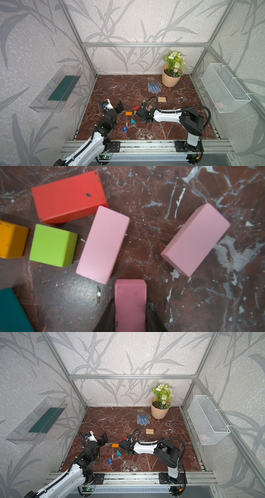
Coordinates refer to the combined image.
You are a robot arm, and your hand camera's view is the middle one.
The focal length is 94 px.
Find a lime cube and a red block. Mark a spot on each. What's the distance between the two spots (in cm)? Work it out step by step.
Lime cube: at (52, 245), depth ≈ 8.1 cm
Red block: at (68, 196), depth ≈ 8.2 cm
Gap across the image ≈ 4.2 cm
Depth gap = 8.2 − 8.1 = 0.1 cm
Distance = √(gap across the image² + depth gap²) = √(4.2² + 0.1²) = 4.2 cm
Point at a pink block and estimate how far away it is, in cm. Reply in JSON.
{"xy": [130, 295], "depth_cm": 8.4}
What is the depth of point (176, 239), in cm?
8.8
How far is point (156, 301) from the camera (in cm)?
9.9
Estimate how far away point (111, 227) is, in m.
0.083
